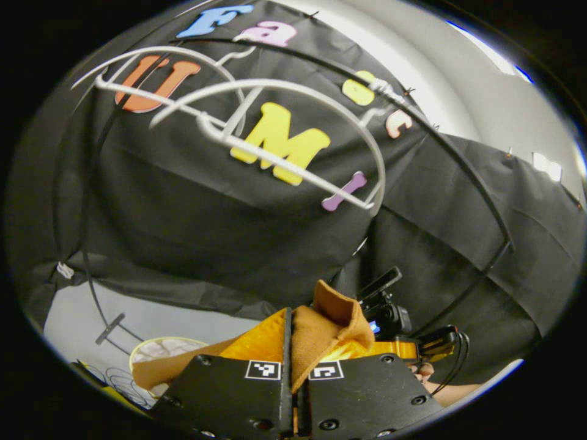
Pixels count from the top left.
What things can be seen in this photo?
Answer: There are colourful letters on a black cloth backdrop, white hangers, a black cable, a black gripper with printed markers, and a piece of brown fabric.
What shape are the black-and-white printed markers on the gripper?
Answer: Roughly square.
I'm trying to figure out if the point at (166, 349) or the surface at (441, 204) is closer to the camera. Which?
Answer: The nearer one is the point at (166, 349).
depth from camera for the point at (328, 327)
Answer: The depth is 99 mm.
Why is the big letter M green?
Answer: It isn't green; the M is yellow.
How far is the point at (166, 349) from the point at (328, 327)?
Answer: Approximately 668 mm.
